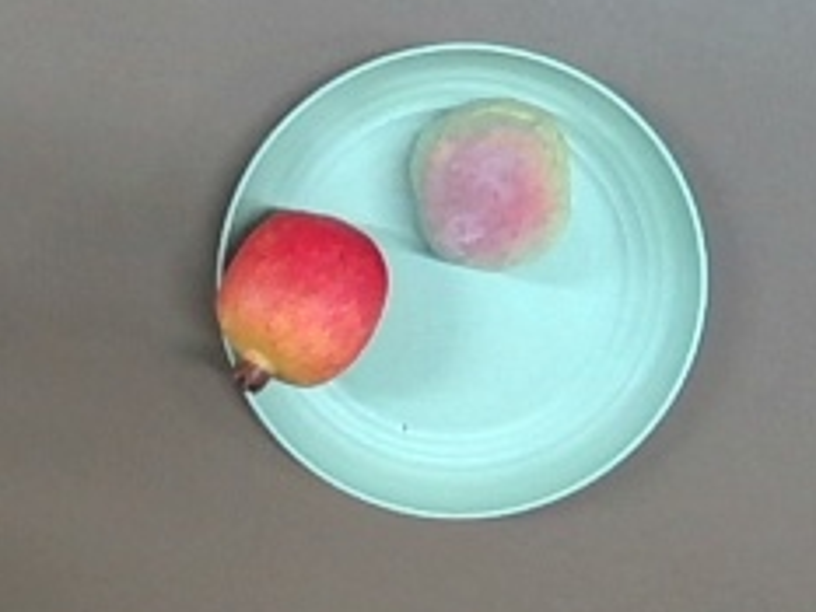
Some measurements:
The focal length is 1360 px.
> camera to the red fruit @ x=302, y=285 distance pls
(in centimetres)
58.2
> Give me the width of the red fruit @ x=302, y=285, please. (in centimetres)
7.2
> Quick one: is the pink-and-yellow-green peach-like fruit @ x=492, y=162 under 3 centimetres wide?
no
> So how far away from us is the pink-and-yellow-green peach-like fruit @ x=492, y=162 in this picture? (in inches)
22.7
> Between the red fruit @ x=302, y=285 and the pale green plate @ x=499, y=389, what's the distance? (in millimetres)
131
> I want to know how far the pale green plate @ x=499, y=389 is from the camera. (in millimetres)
655
